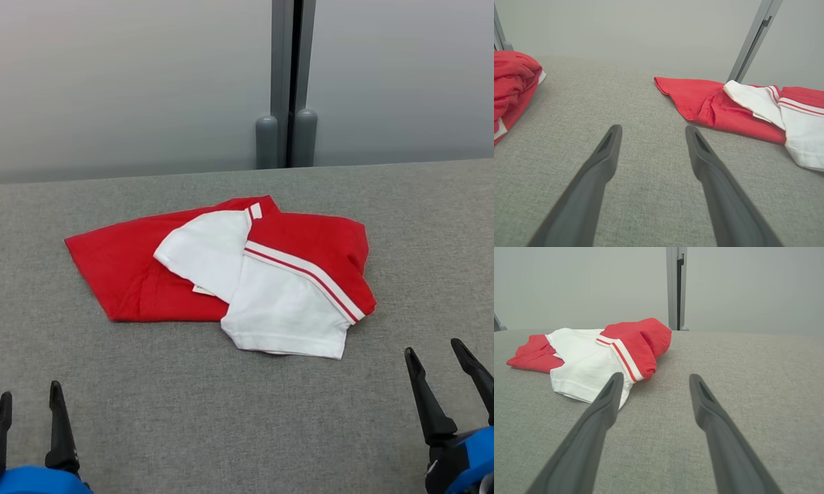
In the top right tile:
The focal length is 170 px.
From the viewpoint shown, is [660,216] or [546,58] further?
[546,58]

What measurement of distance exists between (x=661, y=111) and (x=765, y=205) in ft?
0.544

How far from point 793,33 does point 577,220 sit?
787 millimetres

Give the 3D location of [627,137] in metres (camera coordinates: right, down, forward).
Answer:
(-0.039, 0.017, 0.205)

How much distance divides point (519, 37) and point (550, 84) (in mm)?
671

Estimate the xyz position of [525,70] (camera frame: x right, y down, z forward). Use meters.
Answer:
(-0.163, -0.065, 0.200)

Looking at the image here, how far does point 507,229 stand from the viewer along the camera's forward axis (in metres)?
0.124

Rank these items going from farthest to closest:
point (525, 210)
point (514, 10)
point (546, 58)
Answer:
point (514, 10) → point (546, 58) → point (525, 210)

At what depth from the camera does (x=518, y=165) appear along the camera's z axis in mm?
161

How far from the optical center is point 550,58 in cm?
37.8

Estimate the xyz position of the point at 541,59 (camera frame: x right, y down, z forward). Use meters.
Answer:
(-0.263, -0.143, 0.366)

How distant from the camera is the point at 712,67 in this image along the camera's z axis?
2.164 feet

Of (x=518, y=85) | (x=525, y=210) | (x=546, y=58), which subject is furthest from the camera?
(x=546, y=58)

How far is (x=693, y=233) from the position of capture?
0.141m

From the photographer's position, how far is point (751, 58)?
0.635m

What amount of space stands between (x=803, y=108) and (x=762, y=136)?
0.096 meters

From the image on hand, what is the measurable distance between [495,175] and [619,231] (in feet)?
0.416

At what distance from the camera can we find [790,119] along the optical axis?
0.244m

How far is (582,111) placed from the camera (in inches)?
9.14

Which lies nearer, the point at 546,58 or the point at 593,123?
the point at 593,123

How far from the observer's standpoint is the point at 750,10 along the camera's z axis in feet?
1.738

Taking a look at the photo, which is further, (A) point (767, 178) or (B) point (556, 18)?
(B) point (556, 18)

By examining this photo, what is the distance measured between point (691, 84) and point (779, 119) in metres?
0.151
